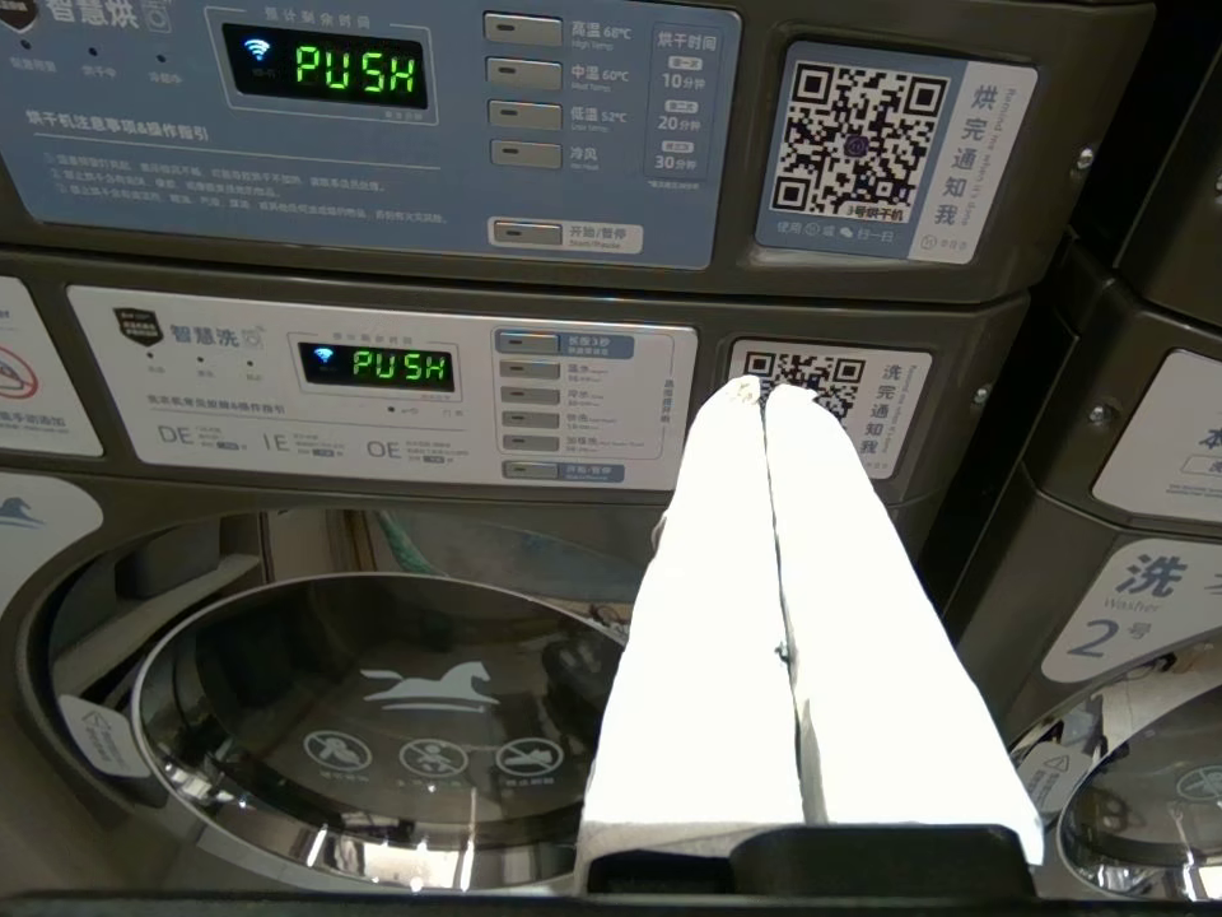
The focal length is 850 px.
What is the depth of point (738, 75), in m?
0.318
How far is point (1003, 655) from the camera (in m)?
0.598
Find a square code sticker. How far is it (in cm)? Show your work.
Location: (896, 129)
Edge pixels: (771, 142), (1004, 169)
Size in the image = sqrt((1004 - 771)**2 + (169 - 142)**2) = 235 px
Real size ~ 10.0 cm
Depth = focal length * real size / size in the image = 850 * 10.0 / 235 = 36.2 cm
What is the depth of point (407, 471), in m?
0.437
